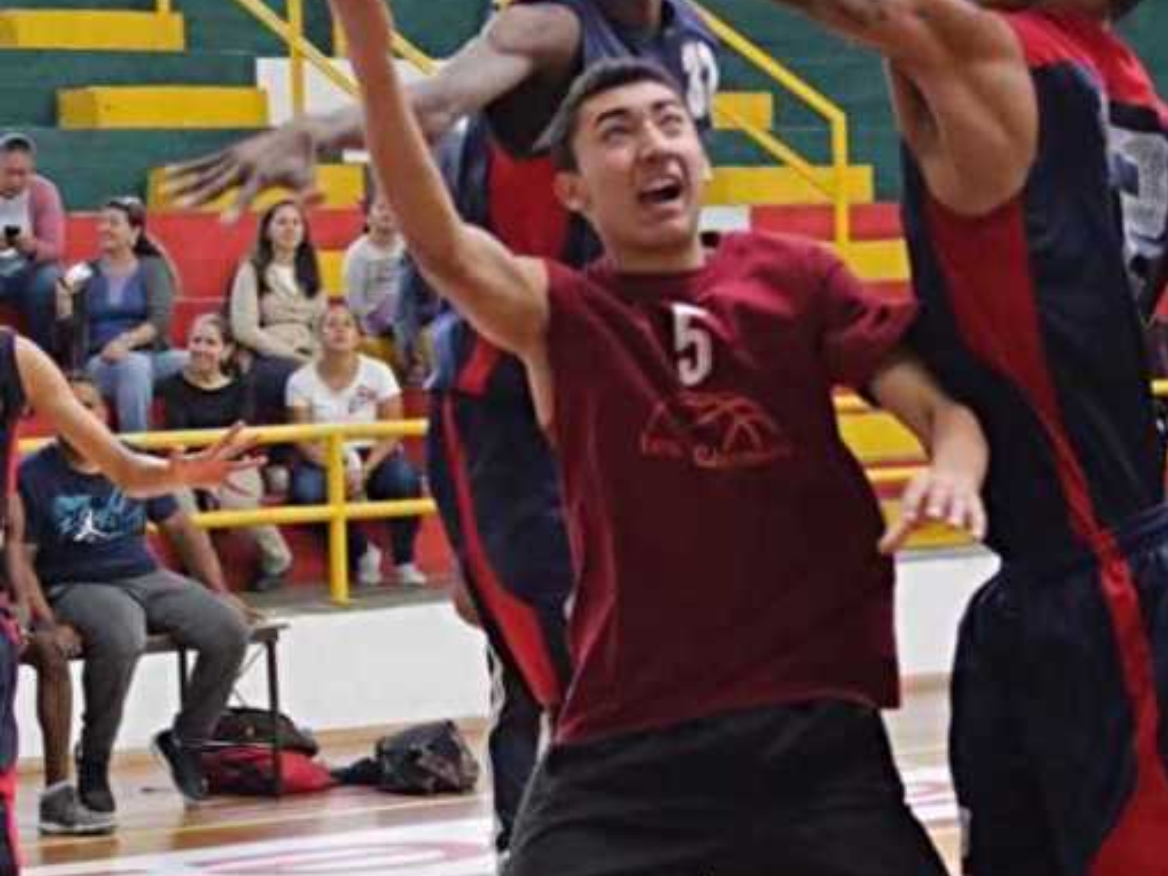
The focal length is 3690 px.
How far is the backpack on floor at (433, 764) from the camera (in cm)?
1198.4
